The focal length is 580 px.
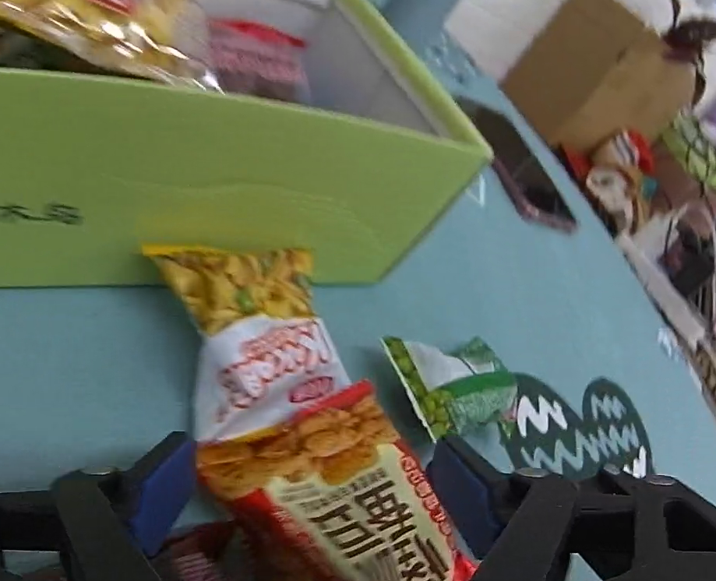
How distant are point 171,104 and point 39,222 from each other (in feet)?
0.194

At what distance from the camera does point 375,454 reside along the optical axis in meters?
0.188

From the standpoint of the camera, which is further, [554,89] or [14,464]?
[554,89]

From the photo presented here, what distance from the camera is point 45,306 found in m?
0.188

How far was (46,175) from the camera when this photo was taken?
0.497 ft

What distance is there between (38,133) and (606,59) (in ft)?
2.714

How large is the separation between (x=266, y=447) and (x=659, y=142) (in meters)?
1.009

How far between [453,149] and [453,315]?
0.114 m

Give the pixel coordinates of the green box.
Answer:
[61,170]

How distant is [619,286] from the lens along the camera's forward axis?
47.1cm

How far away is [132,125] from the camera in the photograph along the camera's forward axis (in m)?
0.152

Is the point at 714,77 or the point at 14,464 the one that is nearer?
the point at 14,464

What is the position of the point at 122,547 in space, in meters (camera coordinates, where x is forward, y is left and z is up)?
(0.069, 0.032, -0.035)

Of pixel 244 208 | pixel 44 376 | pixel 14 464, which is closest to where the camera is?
pixel 14 464

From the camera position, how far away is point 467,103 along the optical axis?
51.7 centimetres

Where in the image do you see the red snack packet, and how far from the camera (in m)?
(341, 505), 0.166 m

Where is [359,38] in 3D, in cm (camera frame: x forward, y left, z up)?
(29.5, -0.2, 13.7)

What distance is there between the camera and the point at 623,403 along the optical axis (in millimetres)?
358

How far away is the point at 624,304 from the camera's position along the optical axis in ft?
1.486
